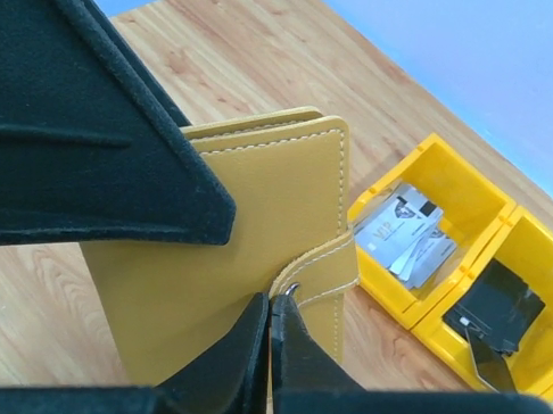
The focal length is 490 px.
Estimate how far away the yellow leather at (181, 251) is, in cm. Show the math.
True size ≈ 7.5 cm
Edges: (87, 264), (348, 230)
Apparent size = √((348 - 87)² + (264 - 230)²) = 263 px
Depth = focal length · true size / apparent size = 490 · 7.5 / 263 = 14.0 cm
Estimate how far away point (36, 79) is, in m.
0.096
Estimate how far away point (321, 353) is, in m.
0.098
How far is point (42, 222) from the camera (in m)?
0.108
